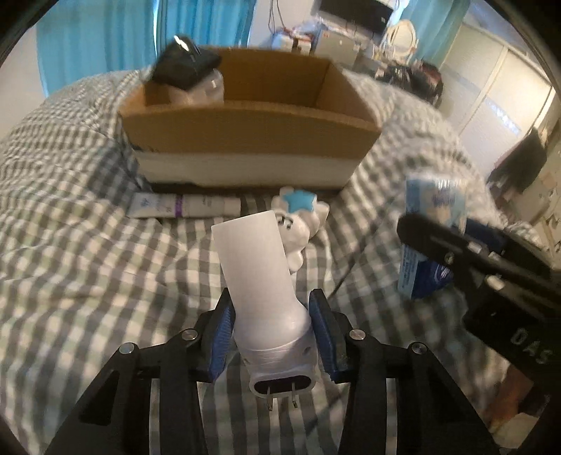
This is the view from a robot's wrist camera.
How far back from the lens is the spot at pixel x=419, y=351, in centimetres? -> 6.1 centimetres.
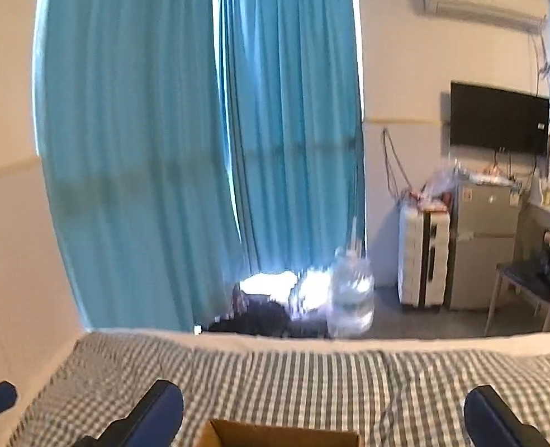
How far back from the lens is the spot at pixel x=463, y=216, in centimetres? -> 175.7 centimetres.
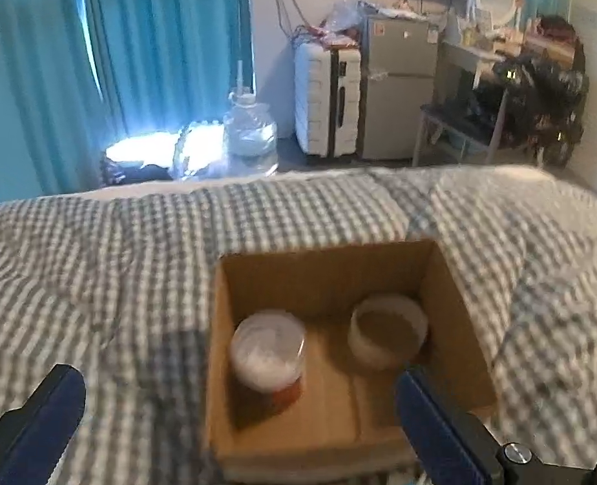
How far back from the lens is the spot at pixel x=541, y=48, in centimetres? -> 186.5 centimetres.
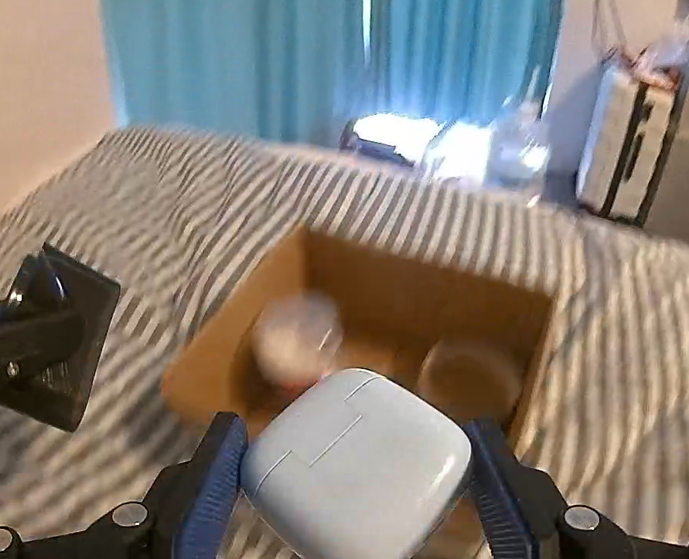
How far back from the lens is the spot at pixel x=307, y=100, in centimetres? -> 184.7 centimetres.
